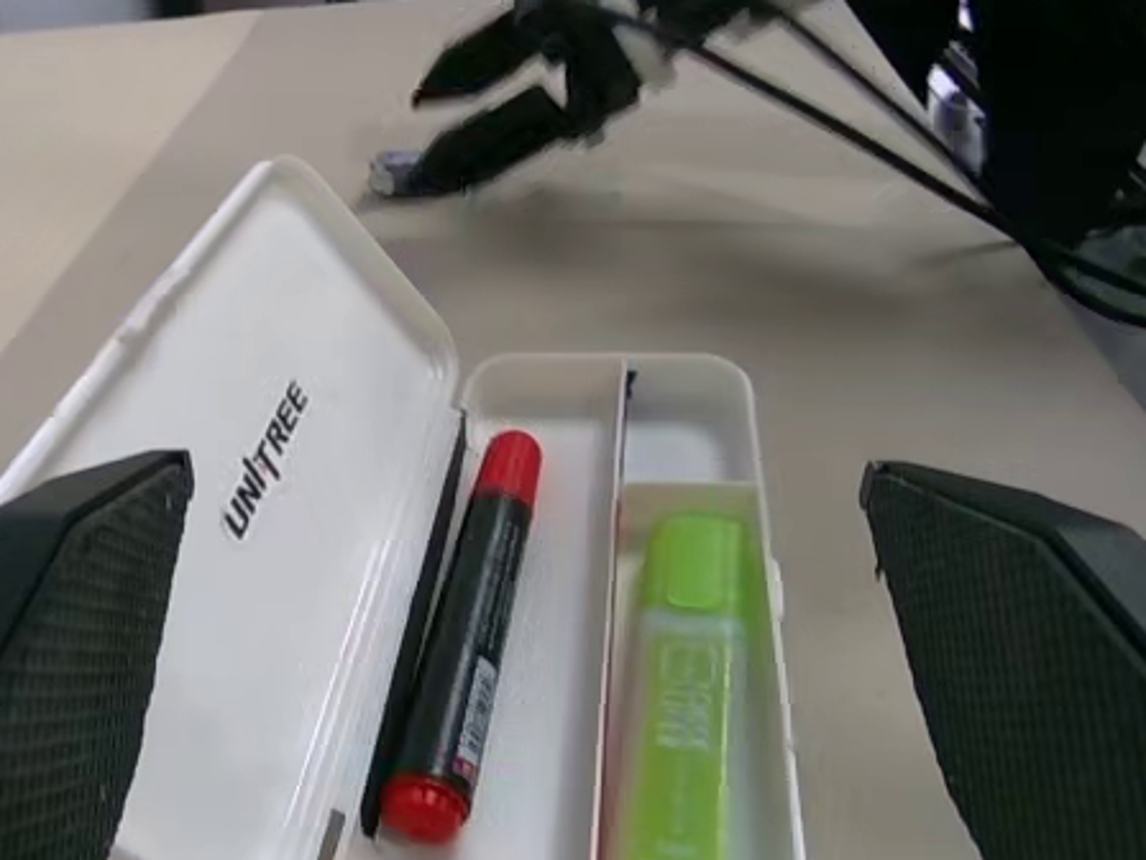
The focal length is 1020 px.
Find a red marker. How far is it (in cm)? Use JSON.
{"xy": [425, 794], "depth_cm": 19.6}
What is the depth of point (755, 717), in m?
0.215
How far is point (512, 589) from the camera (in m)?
0.249
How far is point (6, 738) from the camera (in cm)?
6.3
